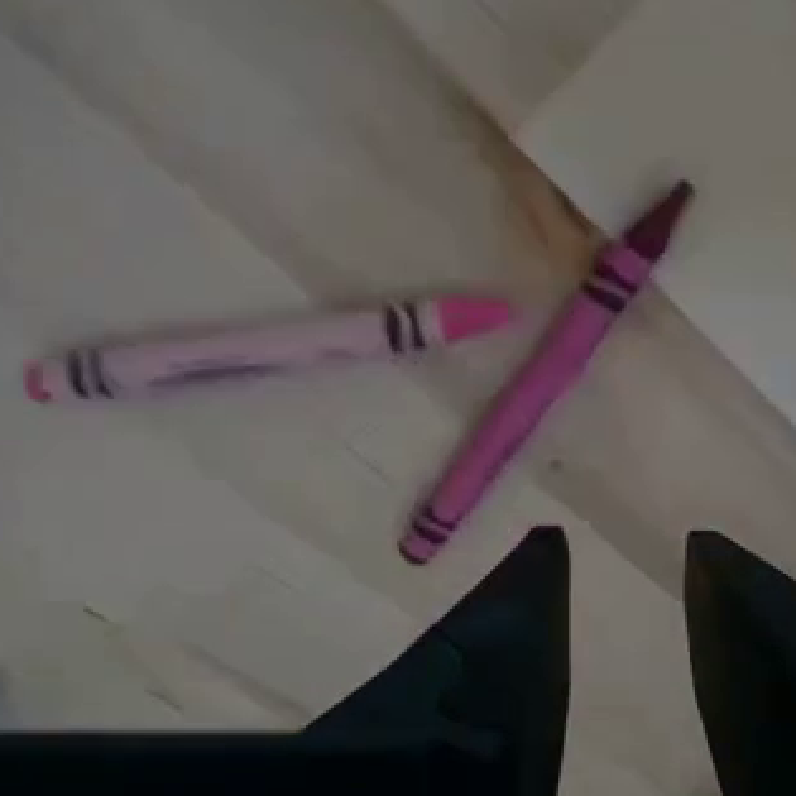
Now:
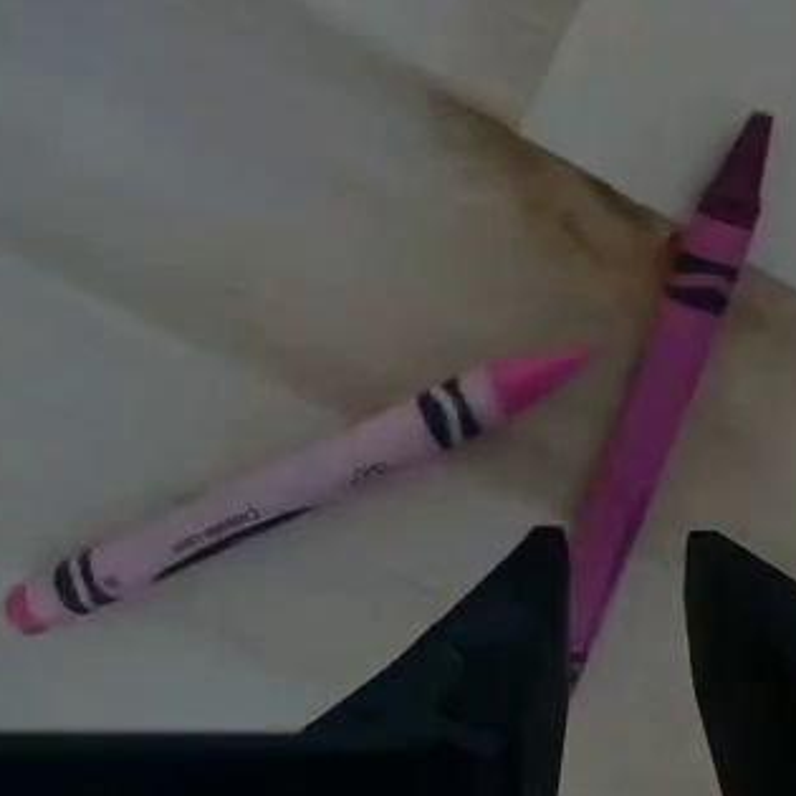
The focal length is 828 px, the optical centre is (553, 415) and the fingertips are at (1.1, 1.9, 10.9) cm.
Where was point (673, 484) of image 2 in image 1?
[551, 421]
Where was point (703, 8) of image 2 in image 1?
[669, 96]
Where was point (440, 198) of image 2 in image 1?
[438, 169]
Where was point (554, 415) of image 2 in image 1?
[480, 349]
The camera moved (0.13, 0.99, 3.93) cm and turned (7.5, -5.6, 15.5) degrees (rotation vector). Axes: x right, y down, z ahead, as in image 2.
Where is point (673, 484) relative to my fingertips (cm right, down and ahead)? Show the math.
In image 1: (551, 421)
Lens distortion: small
Without the rotation = (551, 421) rotated by (-7.5, 5.6, -15.5) degrees = (648, 518)
Shift in y = 518 - 484 = 34 px
Pixels from centre = 518 - 415 = 103 px
Depth = (focal length · move down - pixels from centre · move ahead) / shift = (828 · 0.99 - 103 · 3.93) / 34 = (819.72 - 404.79) / 34 = 414.93 / 34 = 12.2 cm
Right of the camera = (x - centre x) · depth / focal length = (673 - 553) · 12.2 / 828 = 1.8 cm
Down from the camera = (y - centre y) · depth / focal length = (484 - 415) · 12.2 / 828 = 1.0 cm
Offset = (right, down, depth) - fingertips = (1.8, 1.0, 12.2) - (1.1, 1.9, 10.9) = (0.7, -0.9, 1.3) cm
If I closed now, would that point be between the fingertips? maybe
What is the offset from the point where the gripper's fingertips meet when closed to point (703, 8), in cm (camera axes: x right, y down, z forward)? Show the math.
In image 1: (669, 96)
Lens distortion: small
Without the rotation = (669, 96) rotated by (-7.5, 5.6, -15.5) degrees = (672, 182)
Shift in y = 182 - 8 = 174 px
Pixels from centre = 182 - 415 = -233 px
Depth = (focal length · move down - pixels from centre · move ahead) / shift = (828 · 0.99 - (-233) · 3.93) / 174 = (819.72 - (-915.69)) / 174 = 1735.41 / 174 = 10.0 cm
Right of the camera = (x - centre x) · depth / focal length = (703 - 553) · 10.0 / 828 = 1.8 cm
Down from the camera = (y - centre y) · depth / focal length = (8 - 415) · 10.0 / 828 = -4.9 cm
Offset = (right, down, depth) - fingertips = (1.8, -4.9, 10.0) - (1.1, 1.9, 10.9) = (0.7, -6.8, -0.9) cm
If I closed now, would that point be between the fingertips? no
